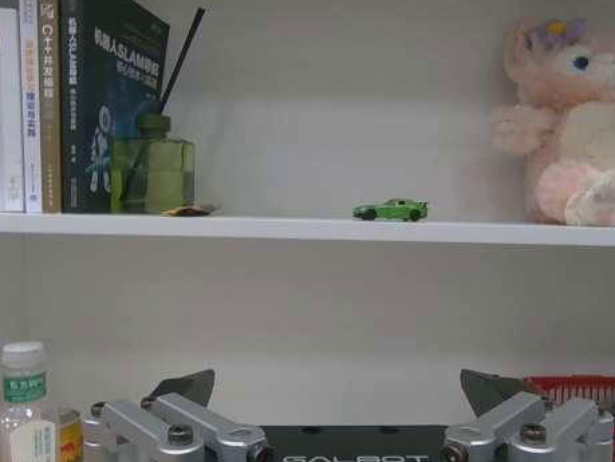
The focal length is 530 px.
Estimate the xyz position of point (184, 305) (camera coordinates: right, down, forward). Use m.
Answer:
(-0.178, 0.109, 0.758)

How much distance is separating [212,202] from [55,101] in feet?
0.83

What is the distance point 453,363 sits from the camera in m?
0.77

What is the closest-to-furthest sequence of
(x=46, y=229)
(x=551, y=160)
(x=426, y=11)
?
(x=46, y=229) < (x=551, y=160) < (x=426, y=11)

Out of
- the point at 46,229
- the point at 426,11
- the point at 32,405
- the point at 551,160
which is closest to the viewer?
the point at 46,229

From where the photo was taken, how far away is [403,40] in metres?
0.75

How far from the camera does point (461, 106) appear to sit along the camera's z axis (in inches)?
29.71

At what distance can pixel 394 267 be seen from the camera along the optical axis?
0.76 meters

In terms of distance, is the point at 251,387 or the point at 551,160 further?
the point at 251,387

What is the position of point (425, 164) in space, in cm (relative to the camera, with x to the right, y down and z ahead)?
(16.8, -9.5, 75.8)

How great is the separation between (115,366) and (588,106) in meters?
0.73

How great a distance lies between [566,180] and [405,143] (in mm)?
235

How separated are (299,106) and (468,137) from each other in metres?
0.24

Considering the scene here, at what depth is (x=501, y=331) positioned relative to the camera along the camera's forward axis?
30.34 inches

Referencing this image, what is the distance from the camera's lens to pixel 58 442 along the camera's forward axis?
565 mm

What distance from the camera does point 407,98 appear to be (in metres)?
0.75

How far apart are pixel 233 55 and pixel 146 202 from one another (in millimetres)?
257

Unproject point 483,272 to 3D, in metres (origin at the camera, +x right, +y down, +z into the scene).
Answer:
(0.256, 0.061, 0.766)

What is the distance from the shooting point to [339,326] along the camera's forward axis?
0.76 meters

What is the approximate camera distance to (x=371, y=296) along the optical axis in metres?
0.76

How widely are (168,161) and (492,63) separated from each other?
0.47 m

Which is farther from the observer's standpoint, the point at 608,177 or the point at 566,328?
the point at 566,328

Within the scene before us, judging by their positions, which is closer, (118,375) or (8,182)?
(8,182)
